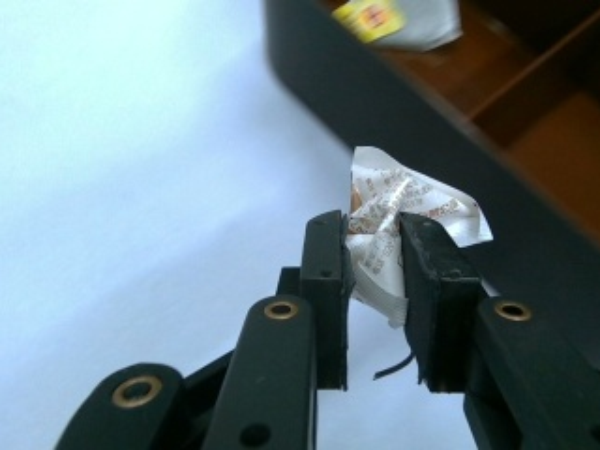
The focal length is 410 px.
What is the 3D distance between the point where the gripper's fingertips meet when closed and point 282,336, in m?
0.054

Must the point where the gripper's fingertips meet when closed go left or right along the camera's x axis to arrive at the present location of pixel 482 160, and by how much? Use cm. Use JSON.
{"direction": "right", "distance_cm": 3.8}

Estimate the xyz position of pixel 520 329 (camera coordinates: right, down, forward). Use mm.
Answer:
(35, 17, 62)

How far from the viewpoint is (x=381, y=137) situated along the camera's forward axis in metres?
0.161

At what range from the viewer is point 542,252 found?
125 millimetres

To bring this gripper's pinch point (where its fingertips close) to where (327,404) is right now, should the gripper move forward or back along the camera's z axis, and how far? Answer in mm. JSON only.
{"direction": "forward", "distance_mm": 36}

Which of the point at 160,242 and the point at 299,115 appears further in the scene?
the point at 299,115

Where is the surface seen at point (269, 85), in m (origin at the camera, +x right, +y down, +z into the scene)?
(-0.015, -0.069, 0.204)

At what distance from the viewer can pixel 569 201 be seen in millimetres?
180

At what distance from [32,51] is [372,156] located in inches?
7.36

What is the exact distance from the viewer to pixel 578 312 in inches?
5.04

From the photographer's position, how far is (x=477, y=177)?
0.129 metres

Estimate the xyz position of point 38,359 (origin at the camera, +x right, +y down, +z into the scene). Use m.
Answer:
(-0.093, 0.048, 0.154)

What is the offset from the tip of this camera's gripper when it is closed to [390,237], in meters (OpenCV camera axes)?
(0.002, -0.005, -0.015)

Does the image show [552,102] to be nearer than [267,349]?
No

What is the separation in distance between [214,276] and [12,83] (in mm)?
135

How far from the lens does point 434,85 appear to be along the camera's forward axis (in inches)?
8.03

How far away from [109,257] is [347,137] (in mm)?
111

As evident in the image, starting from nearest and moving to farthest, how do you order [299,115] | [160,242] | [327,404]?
1. [327,404]
2. [160,242]
3. [299,115]

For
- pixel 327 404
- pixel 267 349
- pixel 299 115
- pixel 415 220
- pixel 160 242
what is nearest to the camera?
pixel 267 349

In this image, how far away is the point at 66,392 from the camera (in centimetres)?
15.0

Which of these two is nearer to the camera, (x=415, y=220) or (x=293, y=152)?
(x=415, y=220)

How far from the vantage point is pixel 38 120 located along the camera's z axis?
7.56 inches

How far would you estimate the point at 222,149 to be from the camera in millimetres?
189

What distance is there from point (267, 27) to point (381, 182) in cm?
11.4

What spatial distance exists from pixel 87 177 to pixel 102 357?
0.250 ft
